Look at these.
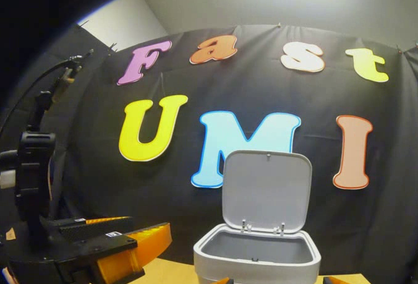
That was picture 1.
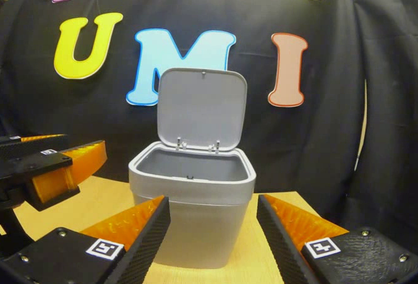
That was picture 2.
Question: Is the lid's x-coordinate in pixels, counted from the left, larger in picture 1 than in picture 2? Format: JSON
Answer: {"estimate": "yes"}

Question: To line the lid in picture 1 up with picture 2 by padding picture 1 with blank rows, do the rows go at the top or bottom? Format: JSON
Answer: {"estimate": "bottom"}

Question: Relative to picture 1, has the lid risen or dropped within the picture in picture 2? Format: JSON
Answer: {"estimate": "risen"}

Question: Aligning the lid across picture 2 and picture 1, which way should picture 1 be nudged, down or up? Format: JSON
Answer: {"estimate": "up"}

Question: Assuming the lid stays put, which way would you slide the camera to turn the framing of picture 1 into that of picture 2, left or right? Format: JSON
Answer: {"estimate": "right"}

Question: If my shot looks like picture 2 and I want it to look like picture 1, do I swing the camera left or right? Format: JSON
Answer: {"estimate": "left"}

